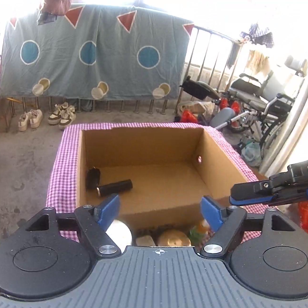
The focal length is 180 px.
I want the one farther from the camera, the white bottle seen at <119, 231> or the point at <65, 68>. the point at <65, 68>
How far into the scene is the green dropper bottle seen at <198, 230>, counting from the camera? It's about 25.9 cm away.
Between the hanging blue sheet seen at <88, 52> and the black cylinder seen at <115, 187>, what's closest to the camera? the black cylinder
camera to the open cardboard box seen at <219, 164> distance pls Roughly 37.9 cm from the viewpoint.
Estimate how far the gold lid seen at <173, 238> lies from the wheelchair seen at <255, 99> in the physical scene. Around 136.9 cm.
